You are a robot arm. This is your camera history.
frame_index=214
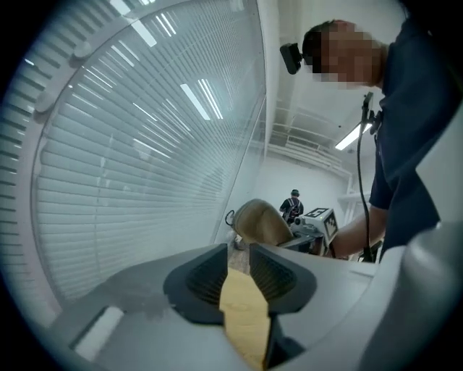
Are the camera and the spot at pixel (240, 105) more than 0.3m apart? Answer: Yes
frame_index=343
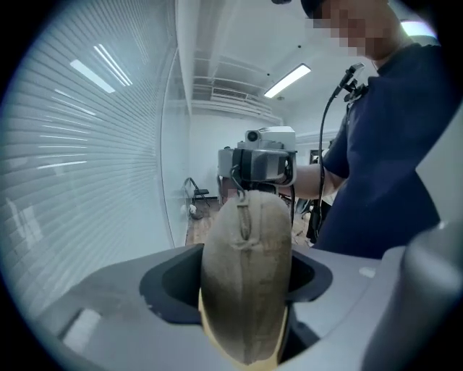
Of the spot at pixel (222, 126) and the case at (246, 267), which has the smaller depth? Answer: The case at (246, 267)
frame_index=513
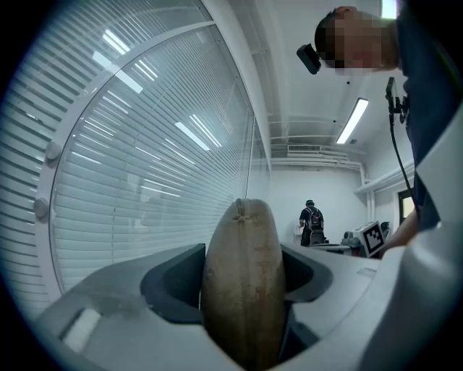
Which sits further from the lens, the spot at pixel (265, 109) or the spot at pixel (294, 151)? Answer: The spot at pixel (294, 151)
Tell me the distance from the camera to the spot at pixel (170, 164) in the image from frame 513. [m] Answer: Roughly 0.34m
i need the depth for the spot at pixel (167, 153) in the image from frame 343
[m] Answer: Roughly 0.99m
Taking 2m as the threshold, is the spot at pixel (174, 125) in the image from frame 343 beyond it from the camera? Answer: No
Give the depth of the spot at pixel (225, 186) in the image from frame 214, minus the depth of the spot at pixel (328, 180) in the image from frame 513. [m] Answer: -1.85m
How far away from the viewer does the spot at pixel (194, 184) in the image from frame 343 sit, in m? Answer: Roughly 2.91m
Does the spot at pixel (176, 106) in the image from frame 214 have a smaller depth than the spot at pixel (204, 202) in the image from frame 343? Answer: Yes
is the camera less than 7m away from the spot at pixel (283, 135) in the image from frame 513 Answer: Yes
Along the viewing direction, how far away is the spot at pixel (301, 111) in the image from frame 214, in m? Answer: Roughly 2.15m
